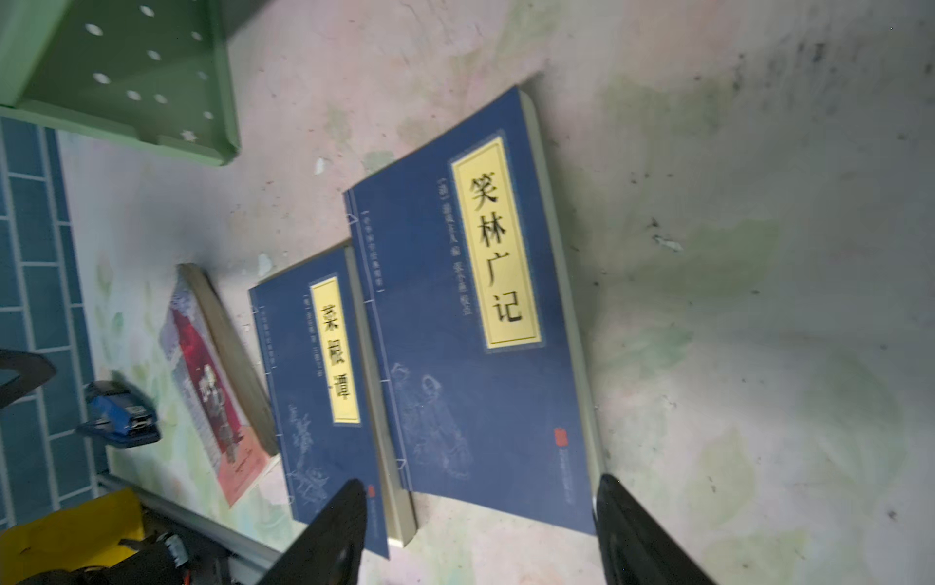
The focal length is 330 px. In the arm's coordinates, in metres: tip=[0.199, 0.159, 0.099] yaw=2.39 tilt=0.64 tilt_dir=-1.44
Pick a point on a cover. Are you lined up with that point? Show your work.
Cover: pixel (303, 305)
Spot straight below the gripper: (547, 408)
Gap right in the picture: about -0.181 m
Gap up in the picture: about 0.039 m
Picture right, in the arm's axes = (cos(yaw), sin(yaw)) = (cos(2.39), sin(2.39)) = (-0.731, 0.683)
Picture up, in the arm's axes = (-sin(yaw), cos(yaw)) = (-0.683, -0.731)
Move = gap right * picture right + gap up * picture up = -0.181 * (-0.731, 0.683) + 0.039 * (-0.683, -0.731) = (0.106, -0.152) m
Target = tip + move = (0.199, 0.159) + (0.106, -0.152) = (0.305, 0.007) m
Length of the move = sqrt(0.106^2 + (-0.152)^2) = 0.185 m
Lined up (within 0.02 m)? 0.185 >= 0.02, so no
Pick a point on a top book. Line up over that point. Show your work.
Top book: pixel (453, 220)
Spot straight below the gripper: (547, 408)
Gap right in the picture: about -0.053 m
Gap up in the picture: about 0.086 m
Picture right, in the arm's axes = (cos(yaw), sin(yaw)) = (cos(2.39), sin(2.39)) = (-0.731, 0.683)
Picture up, in the arm's axes = (-sin(yaw), cos(yaw)) = (-0.683, -0.731)
Move = gap right * picture right + gap up * picture up = -0.053 * (-0.731, 0.683) + 0.086 * (-0.683, -0.731) = (-0.020, -0.099) m
Target = tip + move = (0.199, 0.159) + (-0.020, -0.099) = (0.179, 0.060) m
Length of the move = sqrt((-0.020)^2 + (-0.099)^2) = 0.101 m
Lined up before moving (within 0.02 m)? 0.101 >= 0.02, so no
